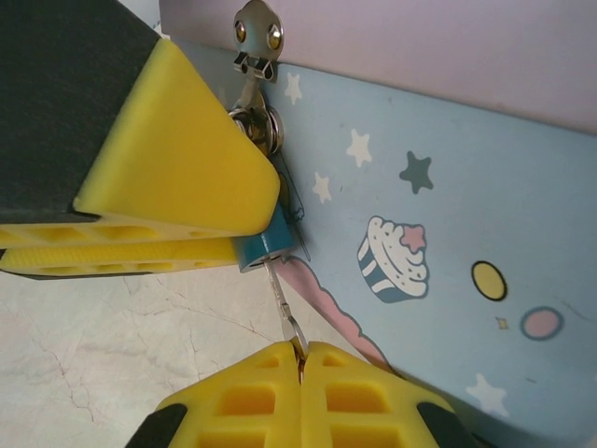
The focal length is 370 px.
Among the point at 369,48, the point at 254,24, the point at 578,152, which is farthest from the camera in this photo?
the point at 254,24

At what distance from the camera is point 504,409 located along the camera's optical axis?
6.0cm

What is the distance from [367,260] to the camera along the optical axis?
7.9cm

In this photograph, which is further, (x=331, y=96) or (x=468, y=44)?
(x=331, y=96)

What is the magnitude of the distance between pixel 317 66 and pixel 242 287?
0.176 meters

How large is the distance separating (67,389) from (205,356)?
108mm

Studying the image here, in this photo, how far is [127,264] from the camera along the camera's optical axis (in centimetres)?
10.0

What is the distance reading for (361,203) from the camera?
0.077 meters

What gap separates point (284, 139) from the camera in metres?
0.091

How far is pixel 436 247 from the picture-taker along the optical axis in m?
0.065

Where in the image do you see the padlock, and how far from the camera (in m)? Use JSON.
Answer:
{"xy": [264, 248], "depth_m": 0.088}

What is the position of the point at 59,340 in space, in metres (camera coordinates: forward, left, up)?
(0.274, 0.177, -0.087)

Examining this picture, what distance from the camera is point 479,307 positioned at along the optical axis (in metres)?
0.060

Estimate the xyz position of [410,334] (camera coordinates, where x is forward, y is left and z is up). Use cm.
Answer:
(7.3, -2.3, -2.2)

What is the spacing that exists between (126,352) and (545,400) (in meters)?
0.245

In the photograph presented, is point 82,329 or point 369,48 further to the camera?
point 82,329

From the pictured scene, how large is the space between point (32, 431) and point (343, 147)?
0.927ft

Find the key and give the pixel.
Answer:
(284,303)

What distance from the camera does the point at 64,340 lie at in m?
0.271
